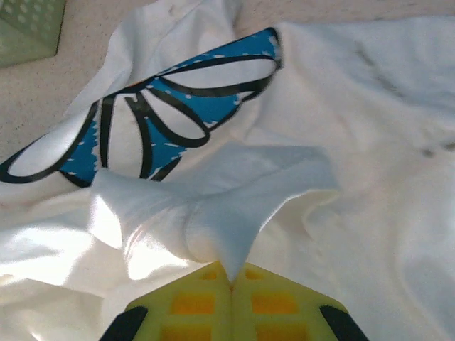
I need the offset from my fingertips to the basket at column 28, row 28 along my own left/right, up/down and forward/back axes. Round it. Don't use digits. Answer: ten inches left, three inches up, thirteen inches forward
